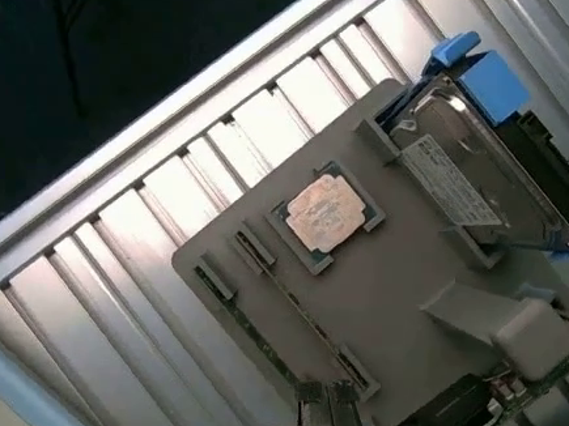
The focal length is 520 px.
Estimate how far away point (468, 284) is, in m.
0.37
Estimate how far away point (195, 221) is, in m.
0.37
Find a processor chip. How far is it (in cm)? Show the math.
Pixel: (328, 211)
Edge pixels: (297, 237), (354, 191)
Span in the image = sqrt((354 - 297)^2 + (237 - 191)^2) = 73 px
Physical span: about 5.0 cm
Depth = focal length * physical span / span in the image = 520 * 5.0 / 73 = 35.6 cm
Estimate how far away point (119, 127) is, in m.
1.18
